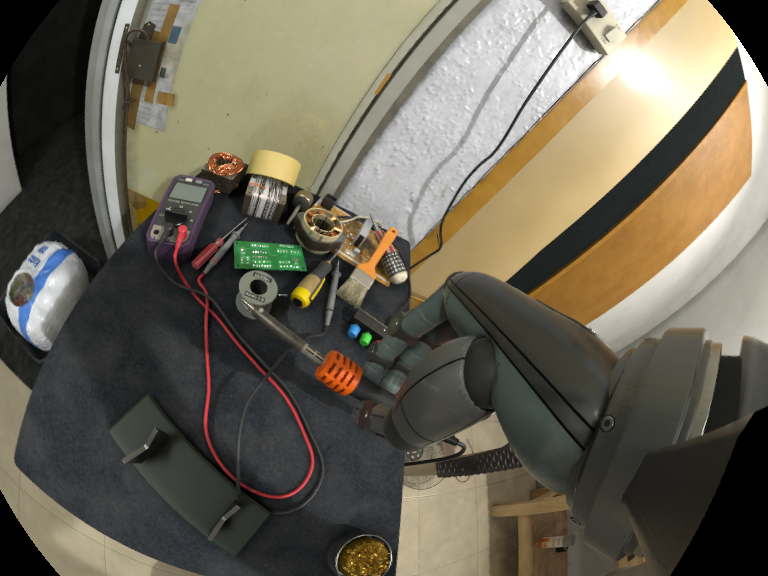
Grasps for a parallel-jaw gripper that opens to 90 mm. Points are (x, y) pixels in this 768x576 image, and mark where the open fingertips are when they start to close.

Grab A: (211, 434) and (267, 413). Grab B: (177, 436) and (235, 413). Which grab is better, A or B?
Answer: A

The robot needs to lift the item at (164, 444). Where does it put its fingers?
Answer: [[218, 454], [254, 487]]

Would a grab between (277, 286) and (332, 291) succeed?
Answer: Yes

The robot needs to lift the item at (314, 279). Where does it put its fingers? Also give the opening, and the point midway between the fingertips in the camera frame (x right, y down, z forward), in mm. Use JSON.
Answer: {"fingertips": [[297, 275], [325, 296]], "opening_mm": 45, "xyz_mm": [-93, -2, 325]}

